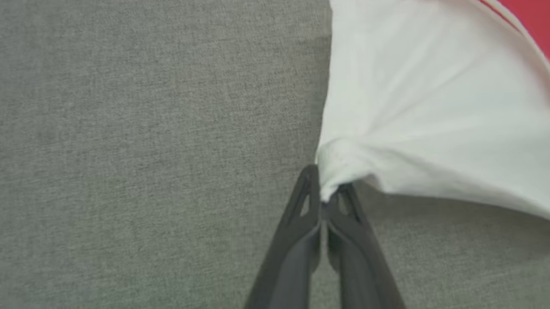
1. What distance separates point (228,276) from the camera?
(A) 5 inches
(B) 4 inches
A
2. Where along the depth axis is point (146,23), counting from the camera?
(A) 7 inches
(B) 13 inches
A
3. Which object has the greater depth, point (59,260) or point (421,181)?
(A) point (59,260)
(B) point (421,181)
A
4. Say how far point (421,181) is from point (59,260).
(A) 6 inches
(B) 3 inches
A
5. In this photo, does point (181,211) lie less than 2.6 inches from the point the shot was taken from?
(A) Yes
(B) No
B
6. Estimate depth: point (488,296).
(A) 3 inches
(B) 5 inches
B
7. How far back from the lens is point (183,100)?
(A) 6 inches
(B) 4 inches
A
8. If you measured straight from point (146,23) to point (183,100) with a ruler, what would you get?
(A) 4 inches
(B) 6 inches
(C) 2 inches
C
